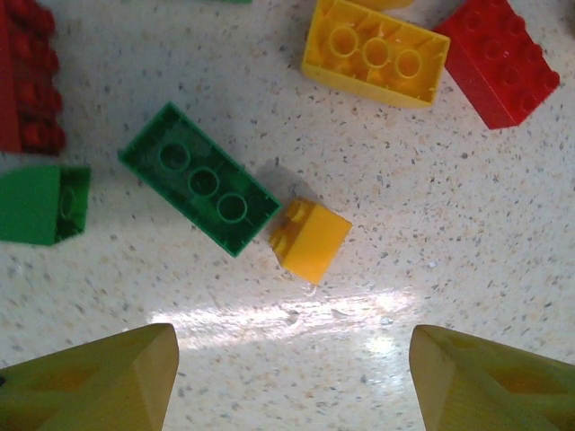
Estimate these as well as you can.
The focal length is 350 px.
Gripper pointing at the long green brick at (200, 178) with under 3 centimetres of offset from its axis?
No.

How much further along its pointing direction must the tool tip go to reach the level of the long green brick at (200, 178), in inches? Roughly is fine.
3 inches.

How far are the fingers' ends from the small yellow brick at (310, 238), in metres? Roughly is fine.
0.06 metres.

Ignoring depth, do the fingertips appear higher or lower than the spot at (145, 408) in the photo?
Higher.

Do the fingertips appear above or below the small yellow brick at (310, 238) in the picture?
Below.

